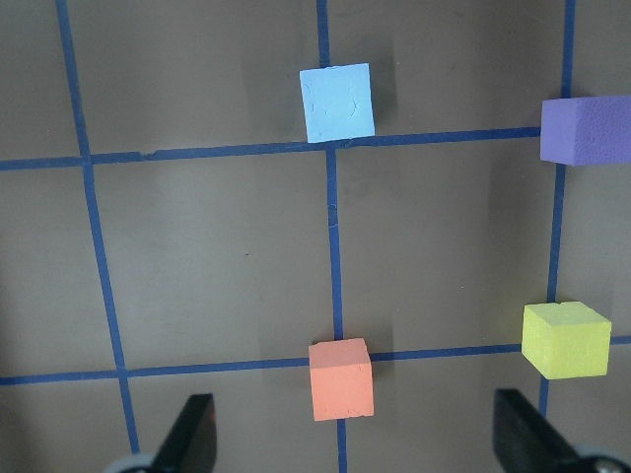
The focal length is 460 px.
point 161,156 depth estimate: 45.8cm.
point 374,368 distance from viewpoint: 51.9cm.
distance point 497,368 to point 65,311: 48.3cm.
line length point 374,368 to point 377,237: 15.1cm.
point 497,368 camera distance: 52.3cm.
dist point 540,248 to point 599,218: 6.9cm.
sensor-to-point 65,311 distance: 49.4cm.
point 377,237 z-depth: 48.3cm.
